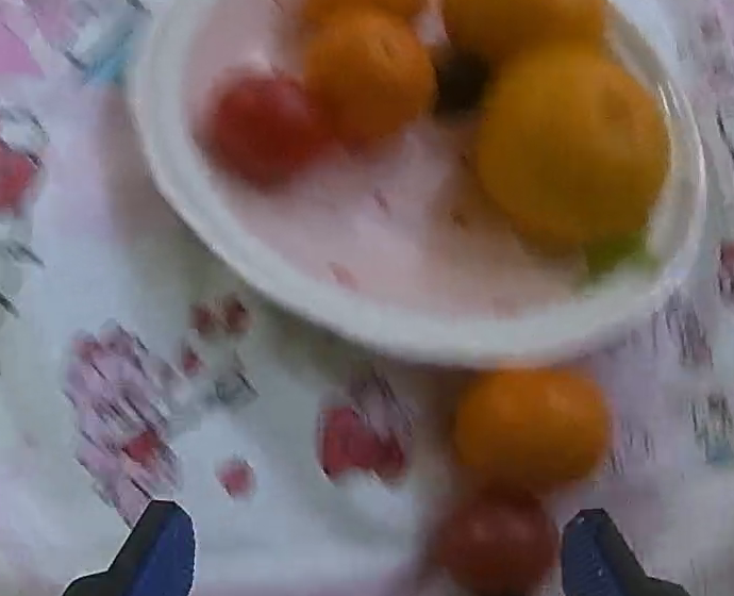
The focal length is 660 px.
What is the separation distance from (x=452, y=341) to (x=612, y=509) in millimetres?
76

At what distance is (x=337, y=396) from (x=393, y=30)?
11.5 cm

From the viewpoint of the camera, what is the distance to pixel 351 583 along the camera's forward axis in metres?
0.160

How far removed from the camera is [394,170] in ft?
0.713

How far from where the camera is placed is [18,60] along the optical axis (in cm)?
18.8

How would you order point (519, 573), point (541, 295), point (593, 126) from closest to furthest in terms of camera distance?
1. point (519, 573)
2. point (593, 126)
3. point (541, 295)

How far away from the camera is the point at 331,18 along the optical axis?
0.704 ft

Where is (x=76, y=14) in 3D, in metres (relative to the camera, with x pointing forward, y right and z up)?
(0.204, -0.104, 0.103)

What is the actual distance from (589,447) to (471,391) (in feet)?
0.113

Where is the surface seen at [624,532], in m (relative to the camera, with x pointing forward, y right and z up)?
(0.180, 0.079, -0.070)

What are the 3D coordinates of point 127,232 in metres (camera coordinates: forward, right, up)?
(0.181, -0.069, 0.020)

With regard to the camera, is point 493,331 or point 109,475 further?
point 493,331

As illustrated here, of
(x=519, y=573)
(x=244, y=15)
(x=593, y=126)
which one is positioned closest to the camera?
(x=519, y=573)

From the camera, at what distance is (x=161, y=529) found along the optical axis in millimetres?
101

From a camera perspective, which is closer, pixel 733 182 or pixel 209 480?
pixel 209 480

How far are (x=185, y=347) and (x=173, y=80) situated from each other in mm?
84

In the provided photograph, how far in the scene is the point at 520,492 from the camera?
16.2 cm

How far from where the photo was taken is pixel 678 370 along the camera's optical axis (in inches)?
7.99

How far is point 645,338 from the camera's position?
0.205 m

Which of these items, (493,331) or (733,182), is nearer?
(493,331)

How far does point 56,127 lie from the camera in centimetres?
18.6

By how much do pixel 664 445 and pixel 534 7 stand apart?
15.1 centimetres

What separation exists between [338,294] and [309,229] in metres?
0.031
